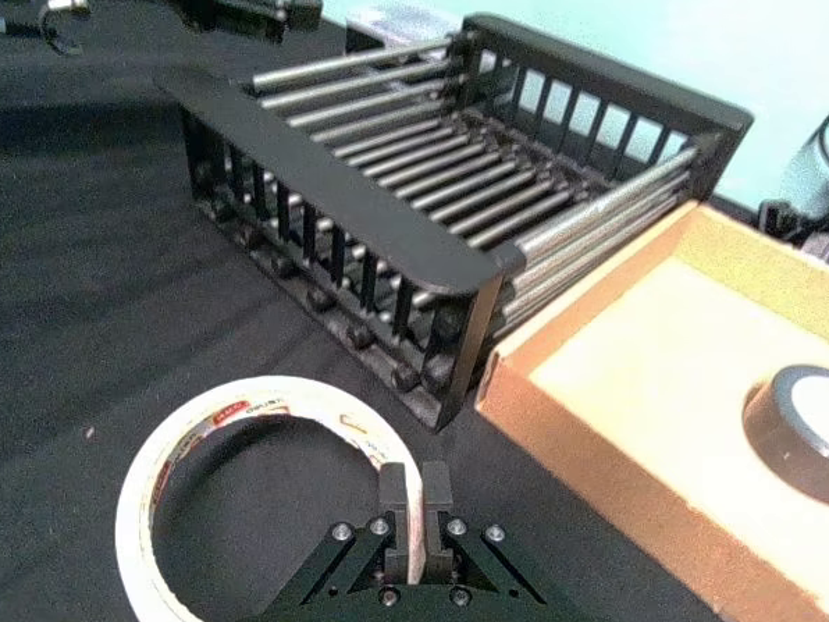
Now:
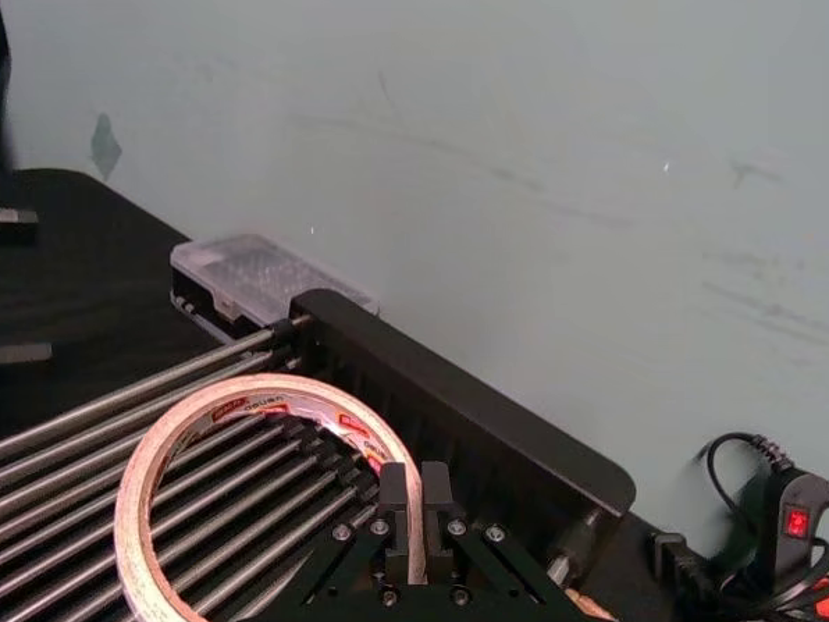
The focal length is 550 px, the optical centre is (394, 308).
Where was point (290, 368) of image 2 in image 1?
[460, 81]
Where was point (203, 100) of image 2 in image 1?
out of view
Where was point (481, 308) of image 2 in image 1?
[621, 35]
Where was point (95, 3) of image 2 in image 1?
out of view
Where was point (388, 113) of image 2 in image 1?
out of view
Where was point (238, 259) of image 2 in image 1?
[401, 18]
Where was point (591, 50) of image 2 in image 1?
out of view
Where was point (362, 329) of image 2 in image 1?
[524, 34]
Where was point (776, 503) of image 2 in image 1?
out of view
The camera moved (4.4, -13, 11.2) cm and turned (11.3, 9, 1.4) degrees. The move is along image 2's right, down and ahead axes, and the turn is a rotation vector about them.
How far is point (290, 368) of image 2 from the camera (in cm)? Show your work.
Same point in image 1: (460, 81)
Lens distortion: small
With the camera's turn undone = (460, 81) rotated by (-11.3, -9, -1.4) degrees = (368, 200)
Parallax in y = 200 - 368 = -168 px
Pixels from centre = 200 - 308 = -108 px
Depth = (focal length × move down - pixels from centre × move ahead) / parallax = (550 × (-13) - (-108) × 11.2) / (-168) = (-7150 - (-1209.6)) / (-168) = -5940.4 / (-168) = 35.4 cm
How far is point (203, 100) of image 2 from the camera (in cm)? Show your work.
Same point in image 1: out of view, so can't triangulate
Depth ≈ 51.0 cm
